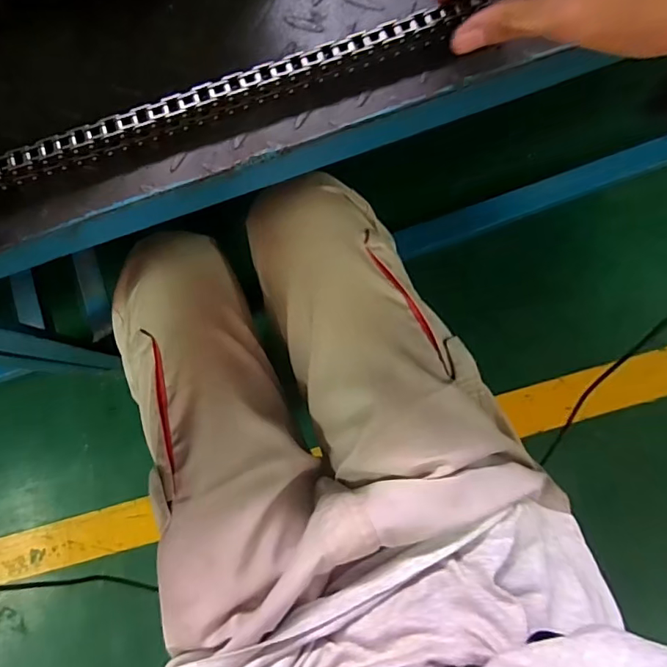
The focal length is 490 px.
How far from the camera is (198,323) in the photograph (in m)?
0.441

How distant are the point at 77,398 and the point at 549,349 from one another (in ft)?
3.020

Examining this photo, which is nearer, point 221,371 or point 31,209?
point 31,209

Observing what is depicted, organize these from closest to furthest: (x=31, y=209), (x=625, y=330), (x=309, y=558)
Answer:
1. (x=31, y=209)
2. (x=309, y=558)
3. (x=625, y=330)

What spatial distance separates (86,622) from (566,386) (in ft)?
3.139

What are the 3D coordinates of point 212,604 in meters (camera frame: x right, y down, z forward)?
(-0.106, 0.227, 0.408)

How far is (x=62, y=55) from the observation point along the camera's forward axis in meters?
0.287

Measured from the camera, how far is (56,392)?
0.871 metres

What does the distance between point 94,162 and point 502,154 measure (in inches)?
22.52

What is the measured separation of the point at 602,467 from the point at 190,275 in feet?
2.789

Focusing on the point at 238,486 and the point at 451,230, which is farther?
the point at 451,230

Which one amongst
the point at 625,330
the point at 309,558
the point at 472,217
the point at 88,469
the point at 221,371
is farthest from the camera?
the point at 625,330

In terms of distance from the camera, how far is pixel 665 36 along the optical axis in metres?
0.246

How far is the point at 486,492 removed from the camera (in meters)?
0.463

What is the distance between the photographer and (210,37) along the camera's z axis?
11.84 inches

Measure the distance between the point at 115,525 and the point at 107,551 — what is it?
4.9 centimetres

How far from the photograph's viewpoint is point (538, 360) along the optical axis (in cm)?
104.9

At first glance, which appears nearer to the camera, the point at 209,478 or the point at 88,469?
the point at 209,478

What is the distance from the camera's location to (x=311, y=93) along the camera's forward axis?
29.2cm

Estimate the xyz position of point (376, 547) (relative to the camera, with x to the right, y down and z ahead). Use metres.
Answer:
(0.029, 0.173, 0.416)

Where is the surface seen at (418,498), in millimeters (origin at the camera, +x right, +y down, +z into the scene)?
(65, 138, 437)

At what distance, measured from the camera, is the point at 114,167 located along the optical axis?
275 millimetres

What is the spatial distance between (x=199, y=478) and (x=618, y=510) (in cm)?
82.1
